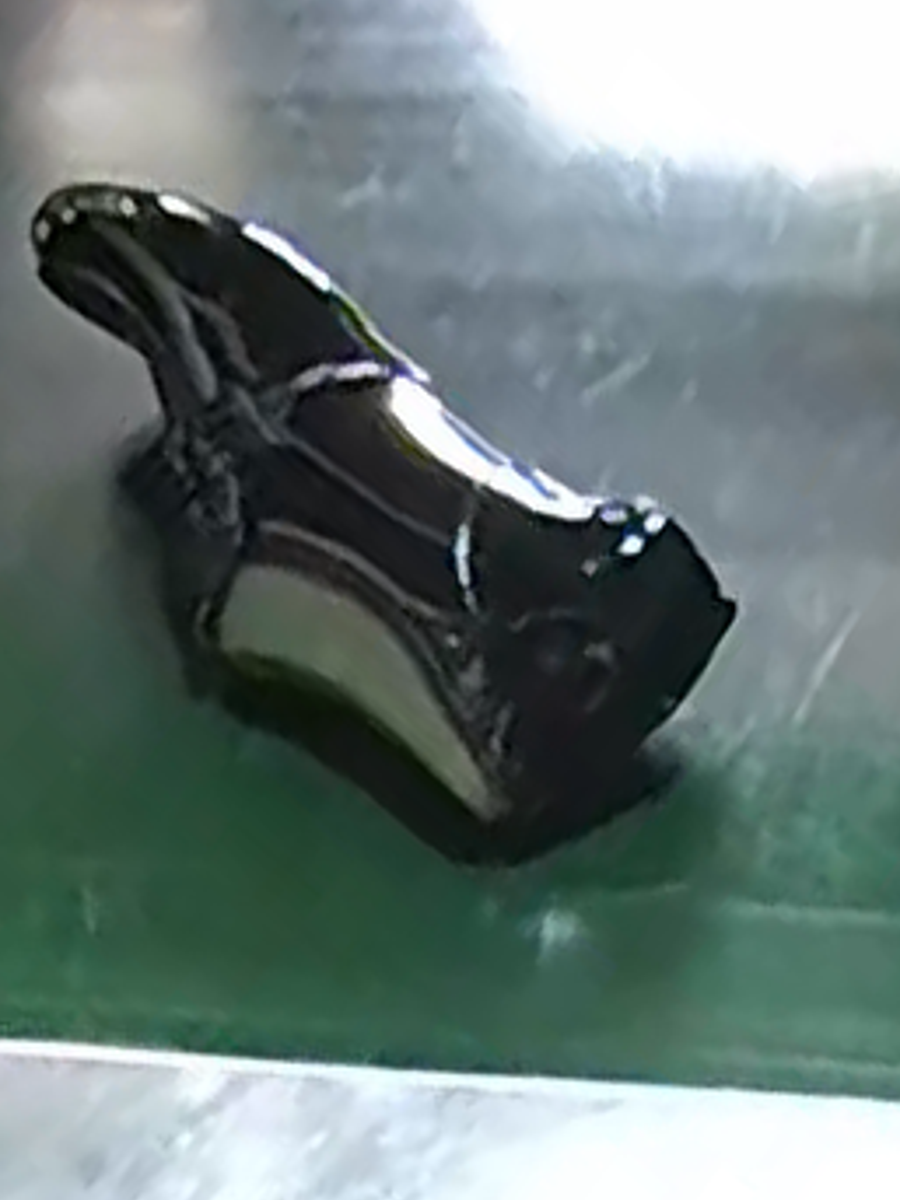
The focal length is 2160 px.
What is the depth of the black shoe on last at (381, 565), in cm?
64.5
